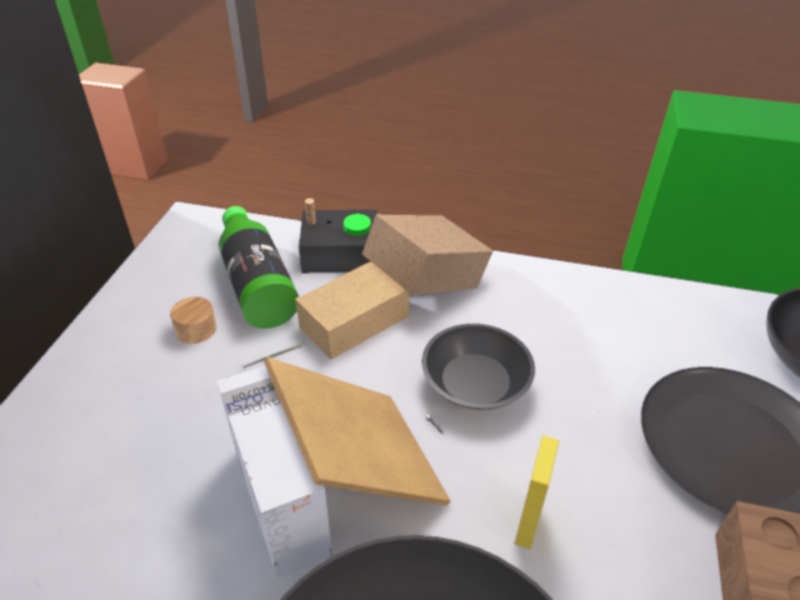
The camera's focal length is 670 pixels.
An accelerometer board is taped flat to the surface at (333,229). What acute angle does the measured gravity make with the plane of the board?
89 deg
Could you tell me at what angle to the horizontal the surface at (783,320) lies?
45 deg
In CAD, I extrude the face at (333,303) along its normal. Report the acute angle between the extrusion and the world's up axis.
0 deg
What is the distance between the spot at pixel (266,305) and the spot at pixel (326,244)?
4.2 inches
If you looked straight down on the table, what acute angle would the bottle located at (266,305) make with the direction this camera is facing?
24 deg
